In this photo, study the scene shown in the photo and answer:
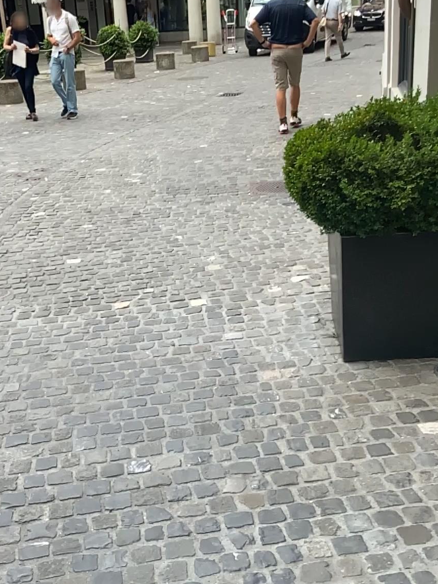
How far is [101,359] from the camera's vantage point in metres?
3.98

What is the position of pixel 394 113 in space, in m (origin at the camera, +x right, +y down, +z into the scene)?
(0.76, -0.78, 3.63)

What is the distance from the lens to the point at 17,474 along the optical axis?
3014 millimetres

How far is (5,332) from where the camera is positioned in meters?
4.46

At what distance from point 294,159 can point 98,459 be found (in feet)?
5.03

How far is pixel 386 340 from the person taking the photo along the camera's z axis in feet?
12.2

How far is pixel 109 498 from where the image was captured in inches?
111

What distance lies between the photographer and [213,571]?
2.42 meters

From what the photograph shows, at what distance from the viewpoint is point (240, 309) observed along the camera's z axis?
4.46 metres

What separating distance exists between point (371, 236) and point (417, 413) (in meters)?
0.80

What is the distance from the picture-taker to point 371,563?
240cm

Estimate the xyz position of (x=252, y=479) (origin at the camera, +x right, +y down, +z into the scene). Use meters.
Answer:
(0.12, 0.66, 2.88)

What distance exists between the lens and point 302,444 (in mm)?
3082

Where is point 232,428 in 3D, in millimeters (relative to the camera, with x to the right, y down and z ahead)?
(54, 539, 3230)
